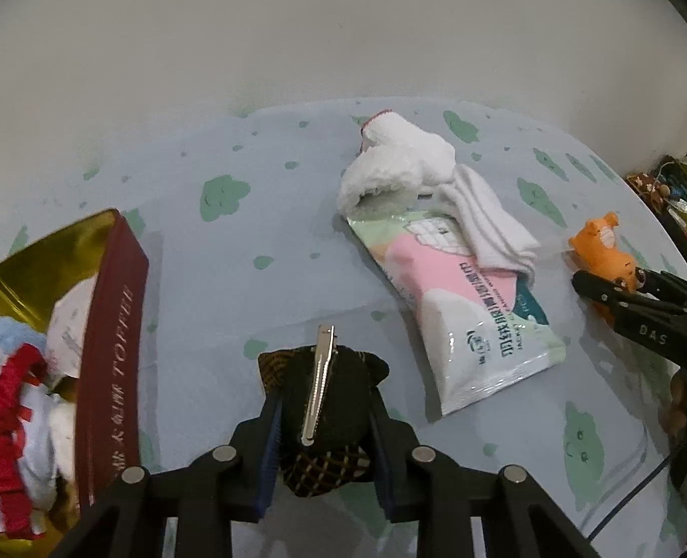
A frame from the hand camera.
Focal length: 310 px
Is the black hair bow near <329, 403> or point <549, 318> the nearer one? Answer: the black hair bow near <329, 403>
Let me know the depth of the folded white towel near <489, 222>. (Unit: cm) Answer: about 16.5 centimeters
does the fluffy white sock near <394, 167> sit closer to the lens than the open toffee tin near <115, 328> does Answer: no
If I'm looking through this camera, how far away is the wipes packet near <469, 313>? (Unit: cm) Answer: about 14.3 centimeters
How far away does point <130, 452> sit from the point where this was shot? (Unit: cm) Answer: about 10.8 centimeters
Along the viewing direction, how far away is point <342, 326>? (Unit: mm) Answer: about 169 millimeters
